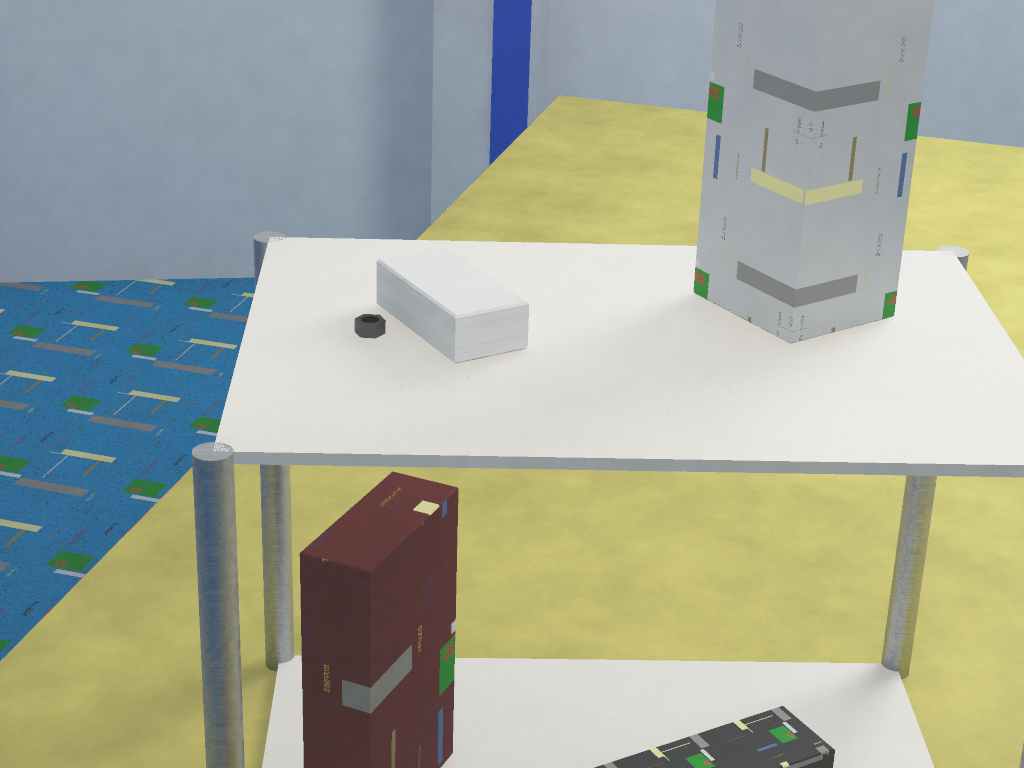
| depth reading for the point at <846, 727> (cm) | 105.4 |
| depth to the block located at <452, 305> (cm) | 85.2 |
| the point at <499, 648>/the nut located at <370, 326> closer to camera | nut located at <370, 326> |
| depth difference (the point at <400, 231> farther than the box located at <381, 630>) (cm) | 251.2 |
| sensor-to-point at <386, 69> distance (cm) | 328.0 |
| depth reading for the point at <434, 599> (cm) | 95.1 |
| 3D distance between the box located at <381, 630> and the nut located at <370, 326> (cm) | 14.7 |
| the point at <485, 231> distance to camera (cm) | 177.2 |
